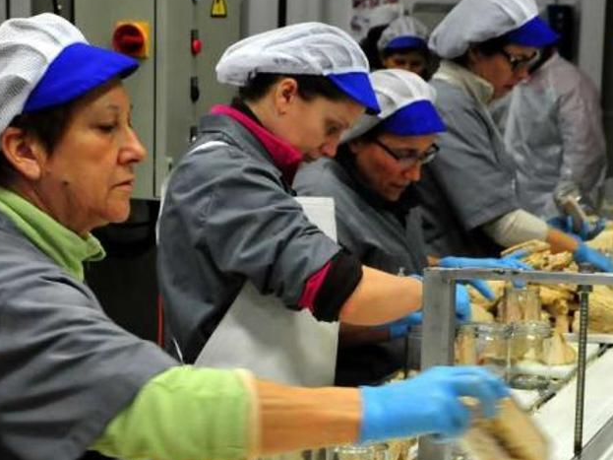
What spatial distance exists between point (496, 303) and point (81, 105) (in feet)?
4.87

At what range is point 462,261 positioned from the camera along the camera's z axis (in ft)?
8.07

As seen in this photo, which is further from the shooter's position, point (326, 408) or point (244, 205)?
point (244, 205)

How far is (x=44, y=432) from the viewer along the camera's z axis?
122 cm

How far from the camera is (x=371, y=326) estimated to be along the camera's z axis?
7.89 feet

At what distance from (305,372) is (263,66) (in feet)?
1.80

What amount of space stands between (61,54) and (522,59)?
7.19ft

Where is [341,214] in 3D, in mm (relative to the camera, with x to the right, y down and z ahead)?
(70, -31, 2517)

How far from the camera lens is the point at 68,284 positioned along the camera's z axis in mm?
1305

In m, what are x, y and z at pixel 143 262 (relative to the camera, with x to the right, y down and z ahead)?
(-0.57, 0.11, 4.48)

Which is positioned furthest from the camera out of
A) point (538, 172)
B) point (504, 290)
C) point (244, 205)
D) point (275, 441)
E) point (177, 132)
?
point (538, 172)

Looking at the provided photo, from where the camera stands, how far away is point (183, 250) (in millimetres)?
2191

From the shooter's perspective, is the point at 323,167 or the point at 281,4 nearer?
the point at 323,167

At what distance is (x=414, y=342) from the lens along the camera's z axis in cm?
241

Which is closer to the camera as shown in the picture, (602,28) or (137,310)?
(137,310)

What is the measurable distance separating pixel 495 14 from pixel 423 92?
726 millimetres

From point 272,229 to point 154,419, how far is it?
912 millimetres

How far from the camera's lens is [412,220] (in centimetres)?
279

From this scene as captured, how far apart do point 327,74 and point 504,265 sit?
1.52 ft

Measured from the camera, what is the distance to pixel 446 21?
11.2 ft

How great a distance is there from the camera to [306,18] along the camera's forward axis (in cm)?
581

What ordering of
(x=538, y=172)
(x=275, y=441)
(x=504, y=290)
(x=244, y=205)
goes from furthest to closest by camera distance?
(x=538, y=172)
(x=504, y=290)
(x=244, y=205)
(x=275, y=441)

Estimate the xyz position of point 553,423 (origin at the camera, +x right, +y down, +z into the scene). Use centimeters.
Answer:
(42, 32, 213)
